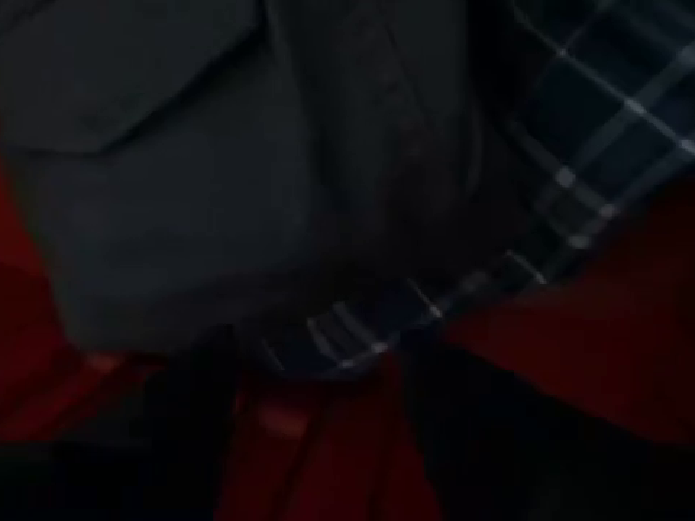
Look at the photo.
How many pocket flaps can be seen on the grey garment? One pocket flap can be seen.
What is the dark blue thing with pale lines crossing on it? It is a piece of plaid fabric.
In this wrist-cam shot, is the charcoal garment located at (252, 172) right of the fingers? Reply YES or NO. NO
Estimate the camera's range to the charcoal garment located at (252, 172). 0.124 m
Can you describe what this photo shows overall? This is a dark, blurry close-up of clothing or fabric. A dark grey garment fills much of the upper left, with dark blue plaid cloth showing beside and below it. Red areas surround them, and dark shapes that look like gripper fingers are at the bottom.
